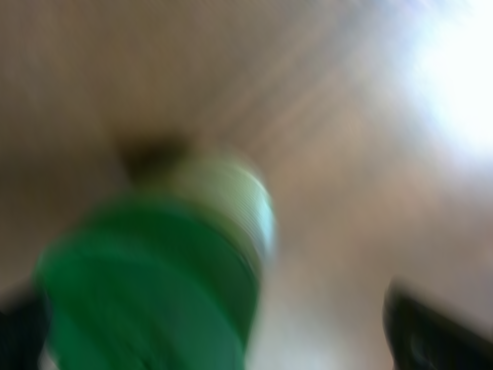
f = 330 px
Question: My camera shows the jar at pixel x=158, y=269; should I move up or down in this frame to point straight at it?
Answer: Up

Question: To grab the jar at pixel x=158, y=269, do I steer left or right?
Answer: Left

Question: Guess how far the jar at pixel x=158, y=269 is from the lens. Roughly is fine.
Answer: 4 inches

